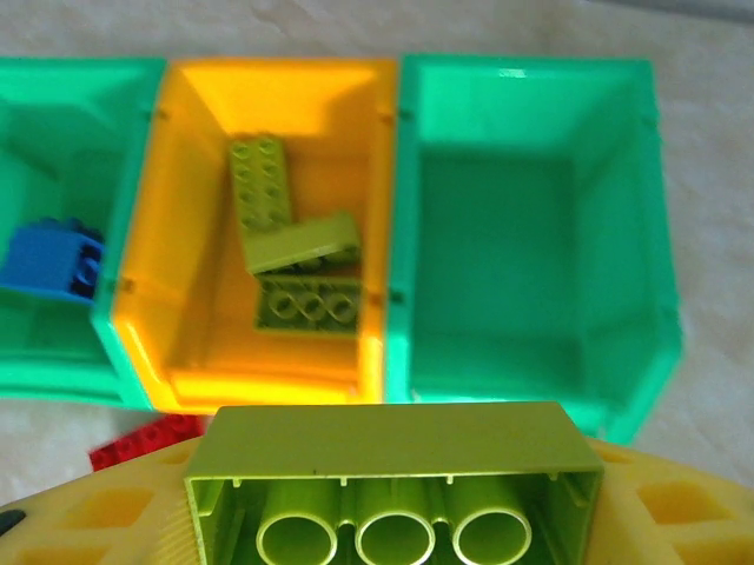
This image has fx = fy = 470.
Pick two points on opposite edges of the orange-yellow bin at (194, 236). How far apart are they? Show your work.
Actual span ~ 11.9 cm
Edge pixels: (131, 231), (387, 240)
Span in the image = sqrt((387 - 131)**2 + (240 - 231)**2) = 256 px
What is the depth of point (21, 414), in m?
0.28
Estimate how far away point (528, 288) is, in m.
0.27
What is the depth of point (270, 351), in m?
0.27
